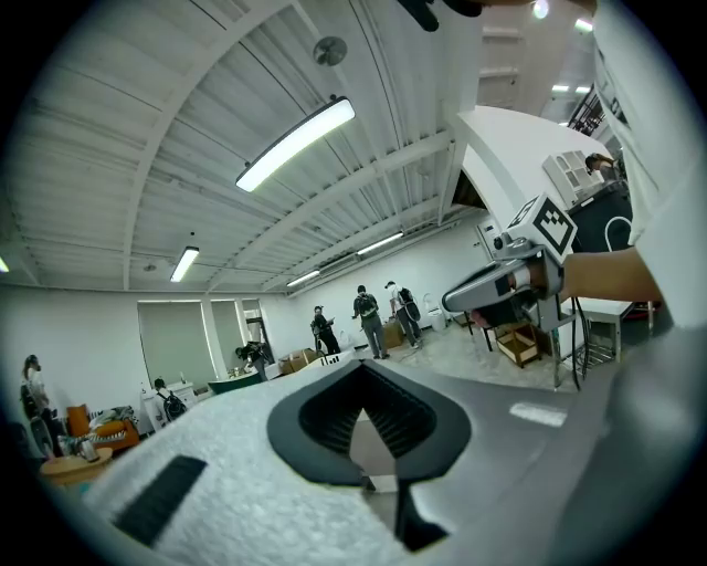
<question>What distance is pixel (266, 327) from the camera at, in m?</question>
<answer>4.668</answer>
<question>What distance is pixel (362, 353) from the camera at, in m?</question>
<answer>4.566</answer>
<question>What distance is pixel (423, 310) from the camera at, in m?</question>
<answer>4.597</answer>
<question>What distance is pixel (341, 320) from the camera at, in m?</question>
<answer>5.147</answer>
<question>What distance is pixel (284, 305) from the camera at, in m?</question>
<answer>5.367</answer>
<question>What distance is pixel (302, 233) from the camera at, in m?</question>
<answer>3.087</answer>
